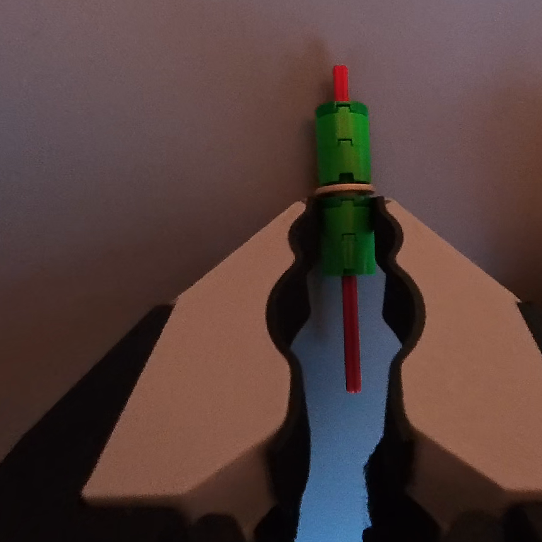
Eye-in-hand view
depth at the green stalk segment at column 341, row 148:
14.0cm
the red axle at column 350, row 331 or pixel column 445, row 396 farther away:
the red axle at column 350, row 331
pixel column 408, row 326/pixel column 150, row 1 closer to camera:
pixel column 408, row 326
